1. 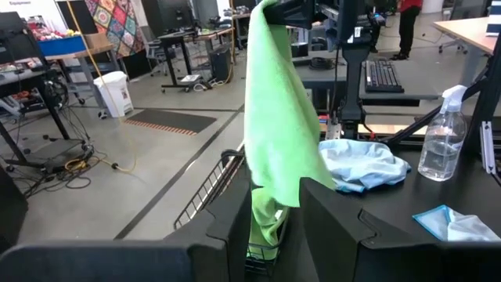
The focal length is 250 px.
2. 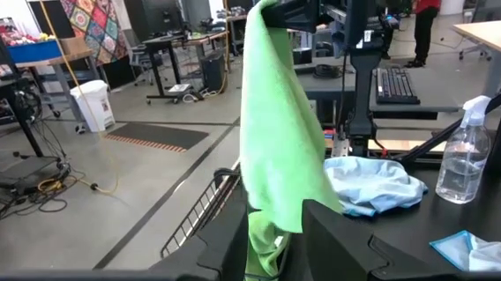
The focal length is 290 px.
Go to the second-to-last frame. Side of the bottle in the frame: right.
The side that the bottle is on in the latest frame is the right.
